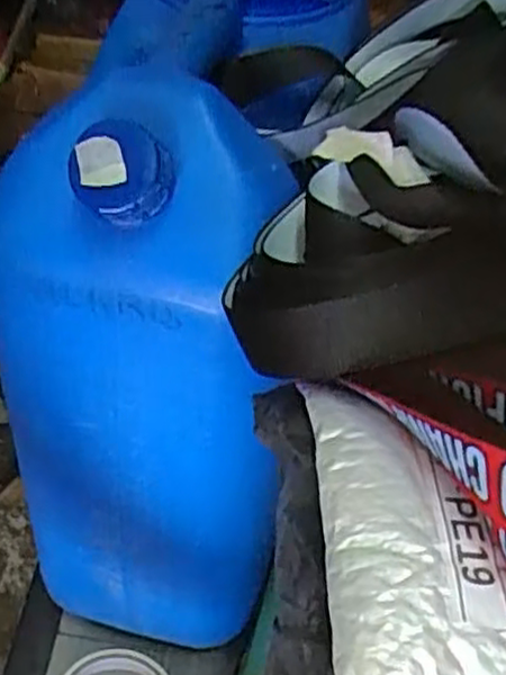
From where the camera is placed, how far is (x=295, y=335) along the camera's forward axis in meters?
0.29

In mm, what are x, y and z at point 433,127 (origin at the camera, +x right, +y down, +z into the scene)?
(67, -79, 315)

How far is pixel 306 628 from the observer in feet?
0.82

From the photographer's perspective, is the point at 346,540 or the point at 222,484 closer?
the point at 346,540

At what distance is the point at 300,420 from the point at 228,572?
226 millimetres

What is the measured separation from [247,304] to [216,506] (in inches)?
7.23

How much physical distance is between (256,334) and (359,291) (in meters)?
0.04

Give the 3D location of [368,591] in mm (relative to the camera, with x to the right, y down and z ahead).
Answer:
(32, 70, 224)

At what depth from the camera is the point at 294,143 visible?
0.40 metres

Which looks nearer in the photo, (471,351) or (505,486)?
(505,486)

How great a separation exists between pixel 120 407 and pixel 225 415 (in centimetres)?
5.5

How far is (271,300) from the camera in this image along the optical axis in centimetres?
29.4

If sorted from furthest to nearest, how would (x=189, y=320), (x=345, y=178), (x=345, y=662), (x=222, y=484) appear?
(x=222, y=484)
(x=189, y=320)
(x=345, y=178)
(x=345, y=662)

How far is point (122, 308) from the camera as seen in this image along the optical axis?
0.36 m

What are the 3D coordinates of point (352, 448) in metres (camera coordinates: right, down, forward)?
(0.032, 0.036, 0.266)

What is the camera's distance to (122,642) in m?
0.60

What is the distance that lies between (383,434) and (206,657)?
403mm

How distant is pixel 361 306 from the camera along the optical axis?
27.8 centimetres

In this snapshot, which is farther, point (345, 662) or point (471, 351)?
point (471, 351)

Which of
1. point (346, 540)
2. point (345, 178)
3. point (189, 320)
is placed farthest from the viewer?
point (189, 320)

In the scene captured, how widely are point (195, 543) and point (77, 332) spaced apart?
0.528 ft

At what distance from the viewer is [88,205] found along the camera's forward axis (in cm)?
33.8

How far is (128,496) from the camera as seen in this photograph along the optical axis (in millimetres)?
467
